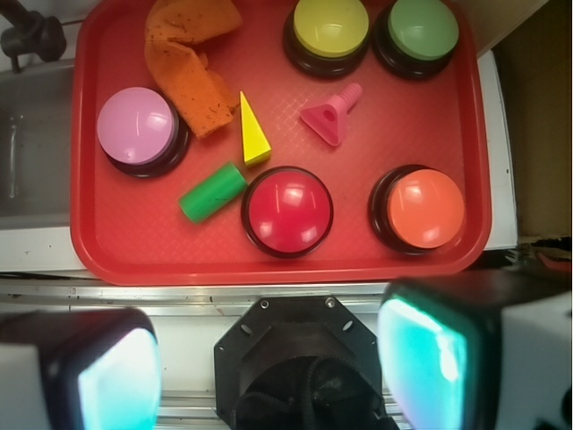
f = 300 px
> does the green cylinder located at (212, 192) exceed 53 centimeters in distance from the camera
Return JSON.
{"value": false}
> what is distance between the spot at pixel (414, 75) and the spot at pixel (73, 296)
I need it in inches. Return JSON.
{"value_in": 16.0}
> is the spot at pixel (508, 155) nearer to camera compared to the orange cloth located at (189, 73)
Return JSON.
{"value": false}
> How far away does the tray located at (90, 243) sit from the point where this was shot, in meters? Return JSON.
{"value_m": 0.279}
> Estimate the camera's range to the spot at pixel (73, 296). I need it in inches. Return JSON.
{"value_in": 11.1}
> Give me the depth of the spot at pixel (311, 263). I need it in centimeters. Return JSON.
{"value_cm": 28.3}
